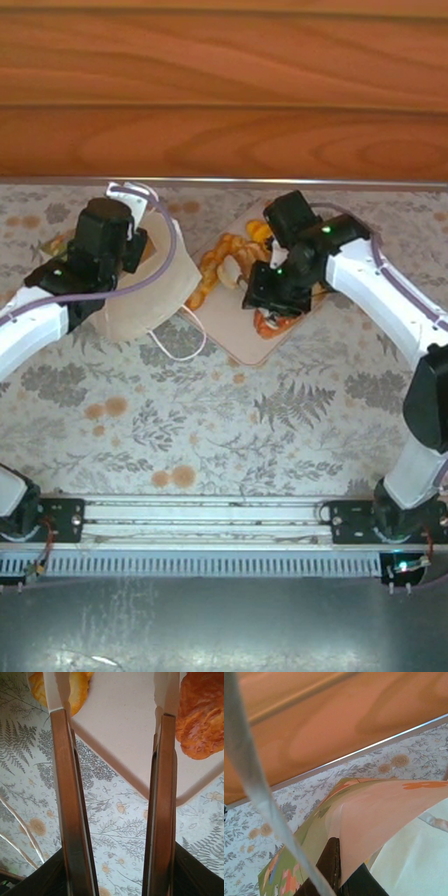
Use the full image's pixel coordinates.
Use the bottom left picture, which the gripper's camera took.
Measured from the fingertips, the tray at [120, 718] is 0.168 metres away.
